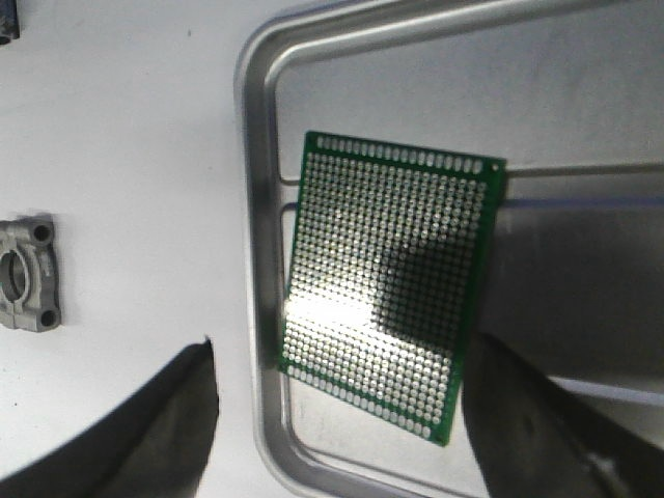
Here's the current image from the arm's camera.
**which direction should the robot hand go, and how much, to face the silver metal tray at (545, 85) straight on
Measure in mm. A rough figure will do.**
right: 47 and up: 62

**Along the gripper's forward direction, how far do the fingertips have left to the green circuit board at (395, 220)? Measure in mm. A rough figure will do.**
38

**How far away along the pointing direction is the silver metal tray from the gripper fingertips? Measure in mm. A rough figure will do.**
27

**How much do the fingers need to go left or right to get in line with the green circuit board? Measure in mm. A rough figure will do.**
right: 15

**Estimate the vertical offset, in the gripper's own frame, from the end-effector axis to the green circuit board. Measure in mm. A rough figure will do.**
up: 25

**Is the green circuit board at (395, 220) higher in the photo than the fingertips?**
yes

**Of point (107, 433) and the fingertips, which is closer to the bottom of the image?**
point (107, 433)

